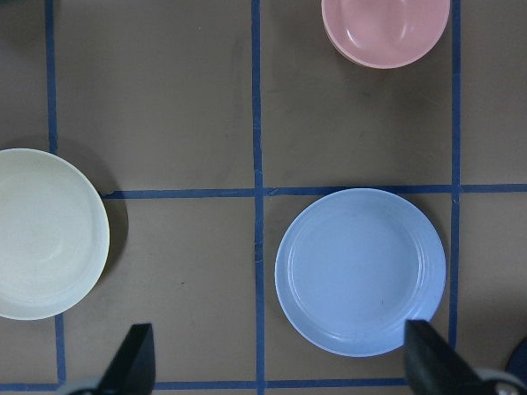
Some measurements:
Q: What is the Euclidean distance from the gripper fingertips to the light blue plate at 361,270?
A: 36.4 cm
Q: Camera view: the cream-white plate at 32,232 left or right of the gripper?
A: Left
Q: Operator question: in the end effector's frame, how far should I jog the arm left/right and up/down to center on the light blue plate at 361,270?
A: 12.7 cm right, then 8.0 cm down
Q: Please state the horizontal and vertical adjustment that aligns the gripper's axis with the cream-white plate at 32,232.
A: 27.1 cm left, then 3.3 cm down
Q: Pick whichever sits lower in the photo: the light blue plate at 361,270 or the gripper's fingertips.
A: The gripper's fingertips
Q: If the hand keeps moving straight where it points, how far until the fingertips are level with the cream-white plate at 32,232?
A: 33.2 cm
